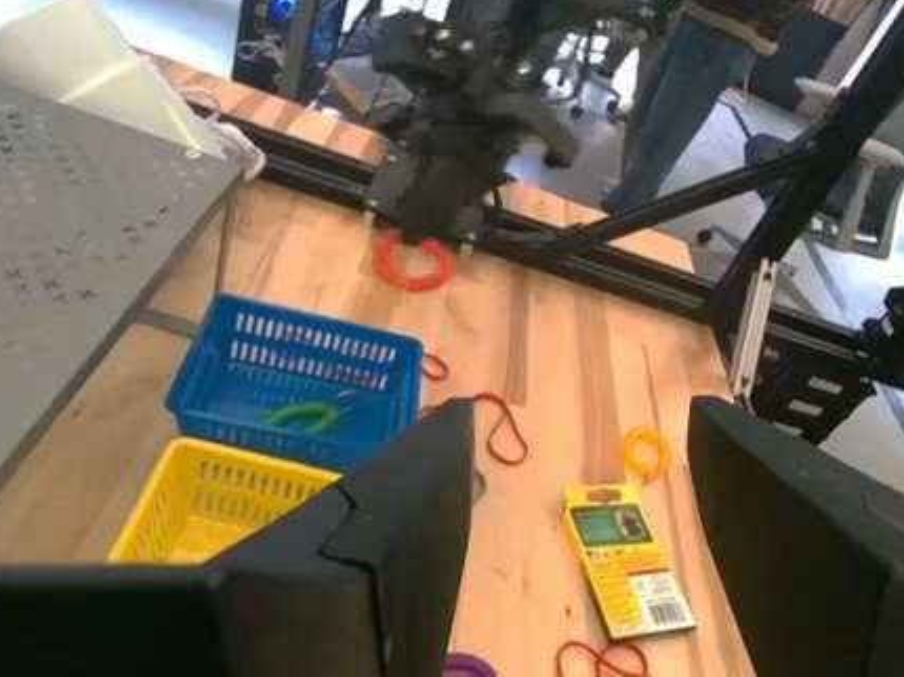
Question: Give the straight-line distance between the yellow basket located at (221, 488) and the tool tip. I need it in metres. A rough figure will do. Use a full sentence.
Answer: Right now, the yellow basket located at (221, 488) is 0.36 metres from the gripper tips.

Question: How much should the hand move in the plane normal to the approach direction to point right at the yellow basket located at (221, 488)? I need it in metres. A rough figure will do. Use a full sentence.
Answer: The sideways and vertical offset from the gripper's axis to the yellow basket located at (221, 488) is 0.19 metres left and 0.18 metres down.

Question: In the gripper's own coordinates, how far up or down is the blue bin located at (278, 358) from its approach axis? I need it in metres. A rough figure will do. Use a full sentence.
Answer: The TCP, moving up or down in gripper coordinates to center on the blue bin located at (278, 358), needs to go 0.16 metres down.

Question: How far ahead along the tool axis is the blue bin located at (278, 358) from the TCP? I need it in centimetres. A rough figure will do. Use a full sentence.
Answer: The blue bin located at (278, 358) lies ahead of the gripper tips, along the gripper axis, by 37 centimetres.

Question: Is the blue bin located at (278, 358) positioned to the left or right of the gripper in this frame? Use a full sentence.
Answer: For alignment with the blue bin located at (278, 358), the direction of travel is left.

